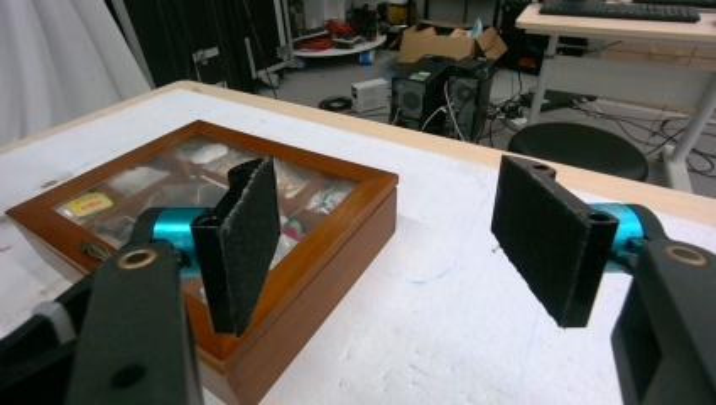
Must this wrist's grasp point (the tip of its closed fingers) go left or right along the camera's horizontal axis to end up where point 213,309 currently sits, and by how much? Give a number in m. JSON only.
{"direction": "left", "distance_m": 0.041}

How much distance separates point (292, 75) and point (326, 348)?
2754 millimetres

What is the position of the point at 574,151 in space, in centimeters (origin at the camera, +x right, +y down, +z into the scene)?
(52.4, -12.6, 87.4)

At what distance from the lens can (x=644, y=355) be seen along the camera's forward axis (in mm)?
68

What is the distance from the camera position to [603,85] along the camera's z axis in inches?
59.06

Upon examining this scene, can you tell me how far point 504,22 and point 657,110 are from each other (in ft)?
3.628

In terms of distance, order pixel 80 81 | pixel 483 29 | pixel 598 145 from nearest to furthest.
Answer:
pixel 598 145 → pixel 80 81 → pixel 483 29

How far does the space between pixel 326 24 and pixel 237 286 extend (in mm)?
3091

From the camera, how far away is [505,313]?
269 mm

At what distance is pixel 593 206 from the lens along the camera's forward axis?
0.085m

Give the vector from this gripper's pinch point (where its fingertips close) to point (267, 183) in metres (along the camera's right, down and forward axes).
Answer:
(-0.034, -0.014, -0.008)

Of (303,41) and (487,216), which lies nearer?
(487,216)

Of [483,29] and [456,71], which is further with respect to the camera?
[483,29]

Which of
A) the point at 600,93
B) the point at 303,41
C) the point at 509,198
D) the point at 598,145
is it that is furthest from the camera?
the point at 303,41

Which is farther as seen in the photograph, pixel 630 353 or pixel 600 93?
pixel 600 93

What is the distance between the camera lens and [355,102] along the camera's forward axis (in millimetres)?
2124

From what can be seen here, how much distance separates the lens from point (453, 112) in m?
1.754

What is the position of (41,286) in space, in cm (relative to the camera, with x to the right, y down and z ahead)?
(-26.7, 7.0, 30.8)

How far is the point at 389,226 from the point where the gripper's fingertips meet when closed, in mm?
217

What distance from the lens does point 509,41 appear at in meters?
2.572

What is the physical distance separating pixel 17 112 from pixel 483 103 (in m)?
2.052

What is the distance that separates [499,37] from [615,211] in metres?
2.840

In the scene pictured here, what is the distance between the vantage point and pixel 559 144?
906 millimetres

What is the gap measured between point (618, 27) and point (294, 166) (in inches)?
50.27

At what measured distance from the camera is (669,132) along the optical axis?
1.833 m

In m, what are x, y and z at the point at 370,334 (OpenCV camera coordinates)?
(0.010, 0.094, 0.260)

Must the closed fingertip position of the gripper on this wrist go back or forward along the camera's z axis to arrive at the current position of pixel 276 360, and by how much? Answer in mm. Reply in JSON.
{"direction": "forward", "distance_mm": 116}
